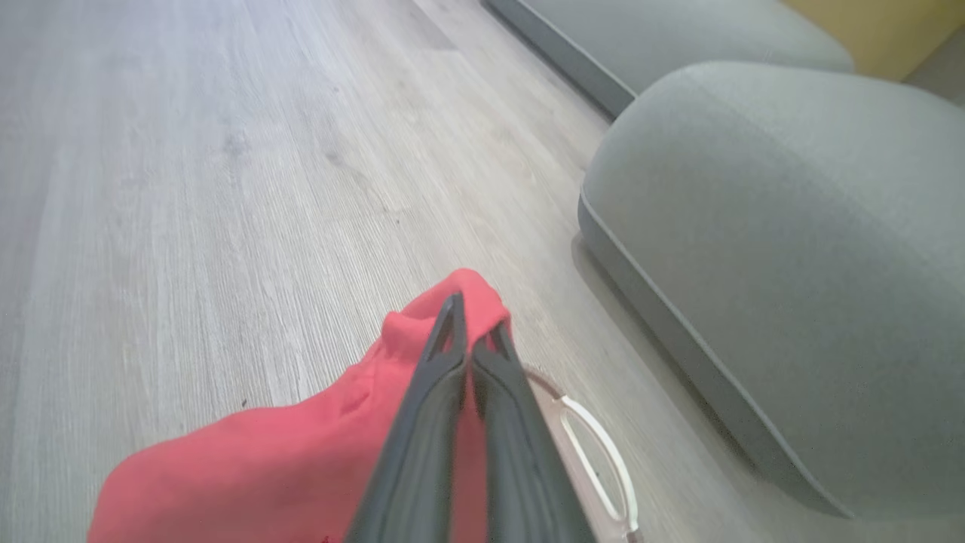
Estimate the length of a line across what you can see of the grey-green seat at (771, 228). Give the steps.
Physical size ≈ 55.5 cm
Edge pixels: (771, 65), (771, 481)
Size in the image = 481 - 65 = 416 px
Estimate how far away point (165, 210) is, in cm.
55.4
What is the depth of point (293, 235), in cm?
58.5
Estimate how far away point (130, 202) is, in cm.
54.6
